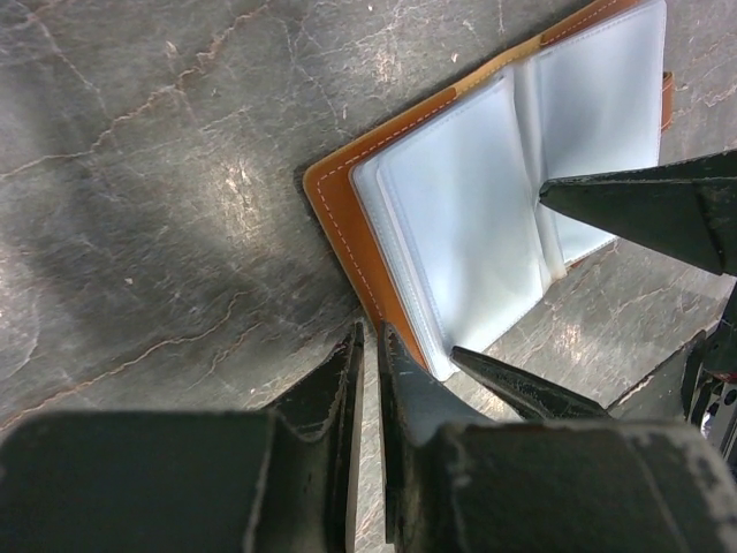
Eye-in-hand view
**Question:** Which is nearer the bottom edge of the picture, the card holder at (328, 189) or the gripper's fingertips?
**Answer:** the gripper's fingertips

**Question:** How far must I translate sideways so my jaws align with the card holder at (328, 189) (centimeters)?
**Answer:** 1.1cm to the left

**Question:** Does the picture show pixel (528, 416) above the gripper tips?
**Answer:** no

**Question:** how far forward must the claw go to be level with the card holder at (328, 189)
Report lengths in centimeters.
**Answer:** 1.9cm

